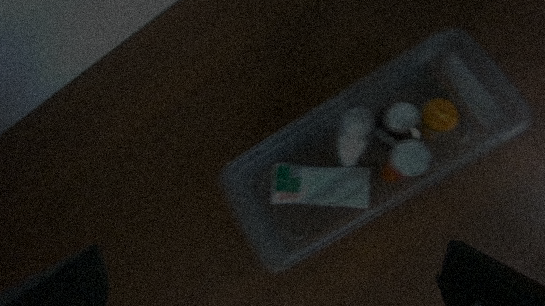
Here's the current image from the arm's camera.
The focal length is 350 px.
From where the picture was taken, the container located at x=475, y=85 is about 15.6 inches away.
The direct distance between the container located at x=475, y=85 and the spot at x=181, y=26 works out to 17.2 inches.
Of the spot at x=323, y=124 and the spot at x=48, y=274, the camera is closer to the spot at x=48, y=274.
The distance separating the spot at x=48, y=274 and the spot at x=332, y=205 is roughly 15.2 inches.
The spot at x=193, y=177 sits 20.2 inches from the camera.
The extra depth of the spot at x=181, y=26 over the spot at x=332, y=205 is 4.6 inches.
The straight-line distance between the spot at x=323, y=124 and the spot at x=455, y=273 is 14.5 inches.
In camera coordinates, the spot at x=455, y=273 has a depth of 3.5 inches.
